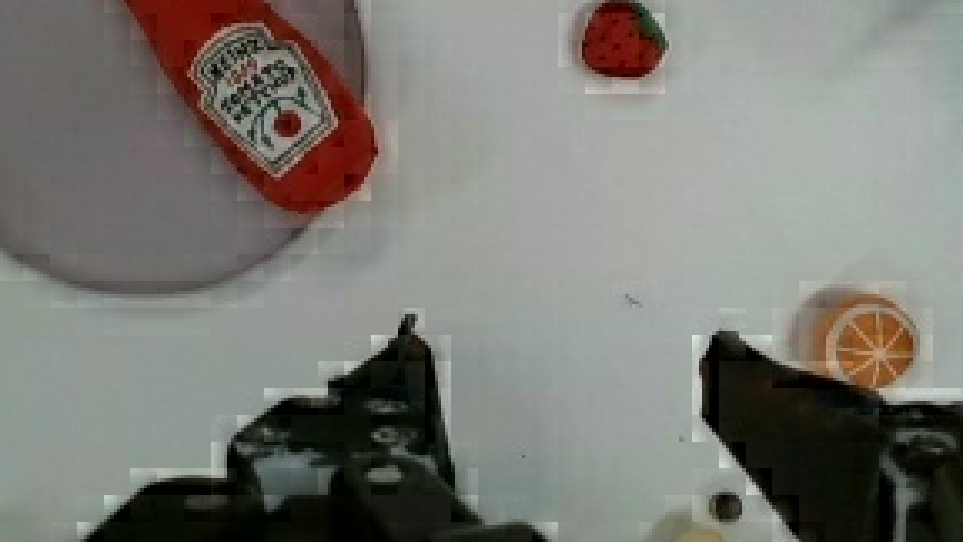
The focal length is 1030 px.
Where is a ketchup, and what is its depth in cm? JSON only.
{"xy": [219, 51], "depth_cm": 47.3}
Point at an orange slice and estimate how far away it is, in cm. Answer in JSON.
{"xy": [867, 339], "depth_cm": 56.0}
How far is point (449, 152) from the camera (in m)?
0.558
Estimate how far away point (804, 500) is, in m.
0.144
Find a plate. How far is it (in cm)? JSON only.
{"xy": [15, 152], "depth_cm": 53.0}
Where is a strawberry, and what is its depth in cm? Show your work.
Position in the image: (623, 38)
Edges: (583, 40), (663, 40)
Span in the image = 663 - 583 = 80 px
Physical span ≈ 4.3 cm
Depth = focal length * physical span / span in the image = 1030 * 4.3 / 80 = 55.4 cm
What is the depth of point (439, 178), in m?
0.557
